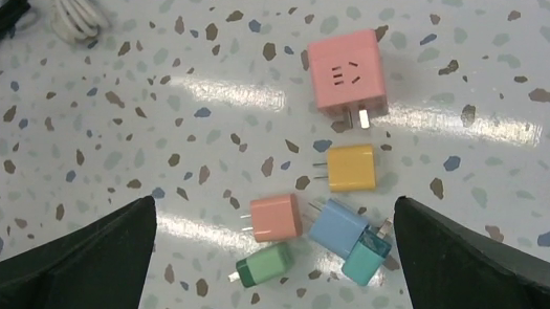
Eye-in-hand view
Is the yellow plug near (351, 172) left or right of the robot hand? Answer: Right.
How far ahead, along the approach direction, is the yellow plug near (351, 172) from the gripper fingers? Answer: 147 mm.
